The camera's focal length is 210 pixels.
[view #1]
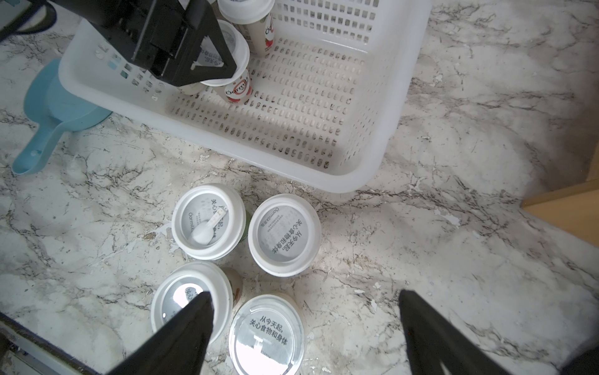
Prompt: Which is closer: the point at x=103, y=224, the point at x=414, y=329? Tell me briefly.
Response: The point at x=414, y=329 sits closer.

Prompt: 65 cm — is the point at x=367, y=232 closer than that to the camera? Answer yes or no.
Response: Yes.

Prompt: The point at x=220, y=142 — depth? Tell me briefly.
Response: It's roughly 18.7 cm from the lens.

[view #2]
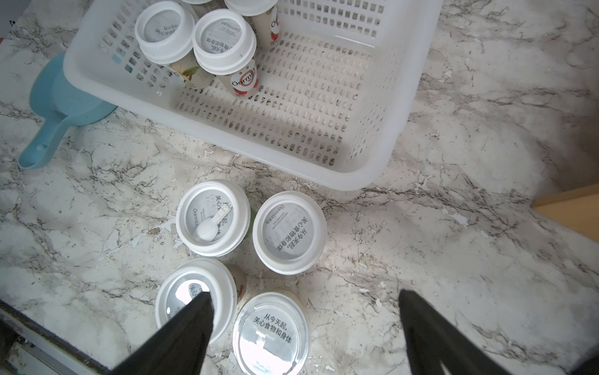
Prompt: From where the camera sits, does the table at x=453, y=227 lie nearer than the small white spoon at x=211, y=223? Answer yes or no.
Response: No.

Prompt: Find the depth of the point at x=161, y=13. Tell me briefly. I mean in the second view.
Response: I'd estimate 24.3 cm.

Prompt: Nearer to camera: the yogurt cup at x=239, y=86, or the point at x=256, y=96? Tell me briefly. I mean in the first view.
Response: The yogurt cup at x=239, y=86, I think.

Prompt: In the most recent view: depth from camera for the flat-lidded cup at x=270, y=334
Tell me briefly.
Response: I'd say 19.2 cm.

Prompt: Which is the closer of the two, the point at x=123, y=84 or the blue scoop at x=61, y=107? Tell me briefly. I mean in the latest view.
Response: The point at x=123, y=84 is in front.

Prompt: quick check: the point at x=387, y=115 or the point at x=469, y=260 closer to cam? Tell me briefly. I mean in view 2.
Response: It looks like the point at x=387, y=115 is nearer.

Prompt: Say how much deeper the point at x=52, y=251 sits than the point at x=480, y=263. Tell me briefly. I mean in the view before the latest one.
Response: About 4.2 cm.

